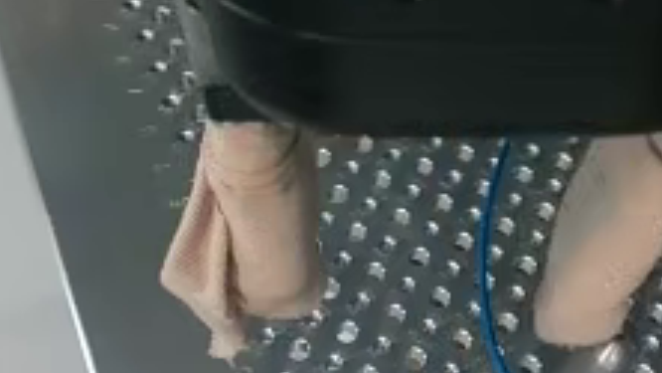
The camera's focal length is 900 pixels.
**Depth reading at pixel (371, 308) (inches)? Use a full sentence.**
The distance between the lens and pixel (371, 308) is 14.0 inches.

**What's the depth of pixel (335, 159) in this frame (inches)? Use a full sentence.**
From the viewpoint of this photo, pixel (335, 159) is 15.5 inches away.

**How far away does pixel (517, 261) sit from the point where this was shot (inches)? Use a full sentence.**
The camera is separated from pixel (517, 261) by 14.6 inches.

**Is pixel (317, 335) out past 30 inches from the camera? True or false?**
false

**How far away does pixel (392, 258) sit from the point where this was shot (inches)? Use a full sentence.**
Looking through the camera, pixel (392, 258) is about 14.5 inches away.

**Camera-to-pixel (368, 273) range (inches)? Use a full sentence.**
The distance from the camera to pixel (368, 273) is 14.3 inches.

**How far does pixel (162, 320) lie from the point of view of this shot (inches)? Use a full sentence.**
Along the camera's viewing axis, pixel (162, 320) is 13.8 inches out.

